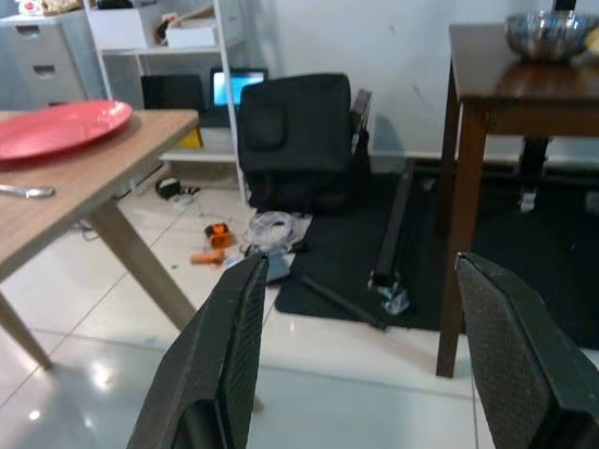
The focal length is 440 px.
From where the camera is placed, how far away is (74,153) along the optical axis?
1.720 ft

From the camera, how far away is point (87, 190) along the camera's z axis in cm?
45.0

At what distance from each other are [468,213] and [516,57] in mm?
300

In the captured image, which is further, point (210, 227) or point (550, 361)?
point (210, 227)

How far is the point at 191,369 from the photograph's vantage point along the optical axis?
0.07 meters

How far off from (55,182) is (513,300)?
492mm

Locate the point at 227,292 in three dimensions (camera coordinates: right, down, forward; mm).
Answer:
(-15, 14, 91)

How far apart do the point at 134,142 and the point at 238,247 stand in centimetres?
87.6

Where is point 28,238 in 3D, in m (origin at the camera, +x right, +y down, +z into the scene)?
(-0.233, 0.012, 0.387)

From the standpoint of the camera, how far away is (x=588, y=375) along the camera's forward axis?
0.07m

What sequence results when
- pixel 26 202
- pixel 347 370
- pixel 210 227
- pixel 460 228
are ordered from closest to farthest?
pixel 26 202, pixel 460 228, pixel 347 370, pixel 210 227

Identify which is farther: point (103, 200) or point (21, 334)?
point (21, 334)

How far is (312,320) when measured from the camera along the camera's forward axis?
110.8 cm

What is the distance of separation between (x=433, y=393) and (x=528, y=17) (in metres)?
0.73

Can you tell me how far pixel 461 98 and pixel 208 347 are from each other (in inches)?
24.73

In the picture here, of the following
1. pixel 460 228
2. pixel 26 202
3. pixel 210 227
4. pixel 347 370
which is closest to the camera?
pixel 26 202

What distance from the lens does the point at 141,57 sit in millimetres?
1696

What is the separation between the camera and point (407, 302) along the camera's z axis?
1.08 metres

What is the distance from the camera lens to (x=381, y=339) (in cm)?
103.3

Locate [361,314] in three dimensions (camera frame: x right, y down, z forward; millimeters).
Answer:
(152, 218, 1077)

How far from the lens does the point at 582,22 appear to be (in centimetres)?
68.0

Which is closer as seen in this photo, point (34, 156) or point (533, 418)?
point (533, 418)
